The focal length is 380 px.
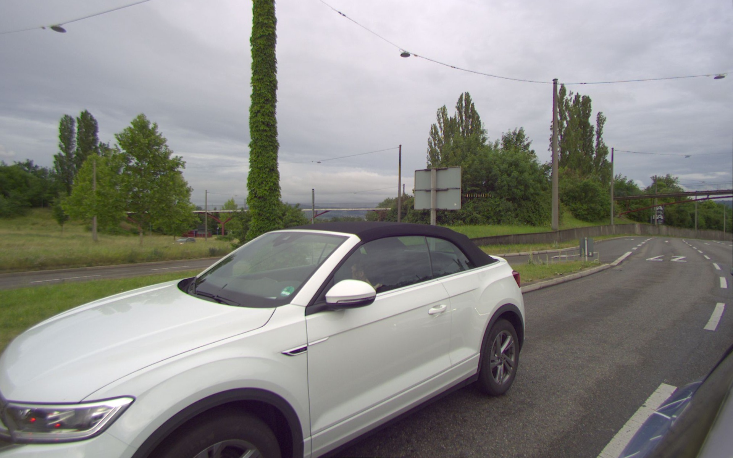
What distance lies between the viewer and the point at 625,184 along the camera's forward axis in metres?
76.3

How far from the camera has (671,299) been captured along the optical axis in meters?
7.93

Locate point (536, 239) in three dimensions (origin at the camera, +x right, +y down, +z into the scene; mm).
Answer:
(11931, 995, 25787)

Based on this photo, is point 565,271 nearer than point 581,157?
Yes

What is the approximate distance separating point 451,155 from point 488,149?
3.24 m

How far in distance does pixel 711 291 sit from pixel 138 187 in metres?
35.7

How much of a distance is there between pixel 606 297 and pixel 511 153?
90.4 feet

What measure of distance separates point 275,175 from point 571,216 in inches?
1602

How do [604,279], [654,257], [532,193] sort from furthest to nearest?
[532,193], [654,257], [604,279]

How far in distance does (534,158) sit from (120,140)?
34.5 meters

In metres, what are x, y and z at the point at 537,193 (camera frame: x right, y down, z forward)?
(15.41, -2.62, 33.15)

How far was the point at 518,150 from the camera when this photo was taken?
35941 millimetres

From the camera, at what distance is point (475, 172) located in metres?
33.4

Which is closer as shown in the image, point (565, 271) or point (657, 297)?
point (657, 297)

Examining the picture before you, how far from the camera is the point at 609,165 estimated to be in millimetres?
64669

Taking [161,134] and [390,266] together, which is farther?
[161,134]

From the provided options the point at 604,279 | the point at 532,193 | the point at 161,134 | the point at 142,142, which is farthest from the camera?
the point at 532,193

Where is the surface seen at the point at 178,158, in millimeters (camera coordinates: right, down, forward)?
(-14650, -5103, 30338)

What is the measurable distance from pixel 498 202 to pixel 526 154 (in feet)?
18.8

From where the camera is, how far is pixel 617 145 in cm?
5190

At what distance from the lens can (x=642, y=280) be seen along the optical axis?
10.7m

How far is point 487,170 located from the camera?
3381cm

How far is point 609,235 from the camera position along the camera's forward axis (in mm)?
40393
